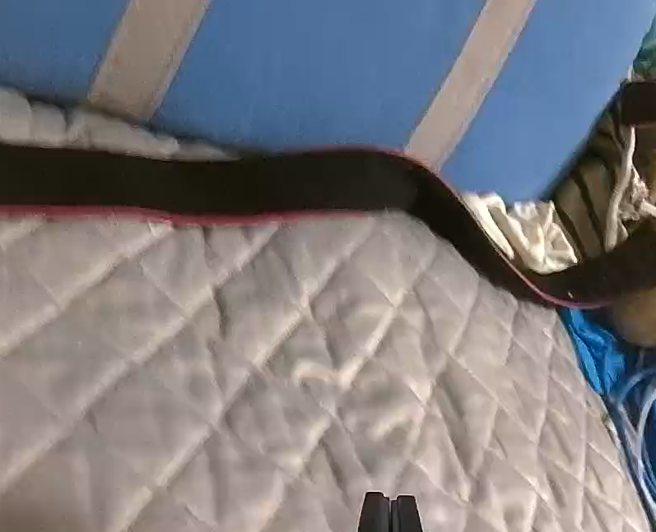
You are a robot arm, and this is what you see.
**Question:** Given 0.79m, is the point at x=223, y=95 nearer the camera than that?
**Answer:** Yes

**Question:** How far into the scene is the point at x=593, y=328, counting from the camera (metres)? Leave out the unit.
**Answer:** 0.512

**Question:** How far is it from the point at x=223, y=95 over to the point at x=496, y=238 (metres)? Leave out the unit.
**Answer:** 0.237

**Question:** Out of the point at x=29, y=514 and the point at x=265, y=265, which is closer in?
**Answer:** point at x=29, y=514

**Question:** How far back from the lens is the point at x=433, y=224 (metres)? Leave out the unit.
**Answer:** 0.444

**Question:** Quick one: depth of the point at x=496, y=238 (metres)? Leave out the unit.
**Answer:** 0.469

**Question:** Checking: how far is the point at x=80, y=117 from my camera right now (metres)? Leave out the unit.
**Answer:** 0.337

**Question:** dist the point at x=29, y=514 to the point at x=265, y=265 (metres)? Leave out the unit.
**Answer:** 0.191

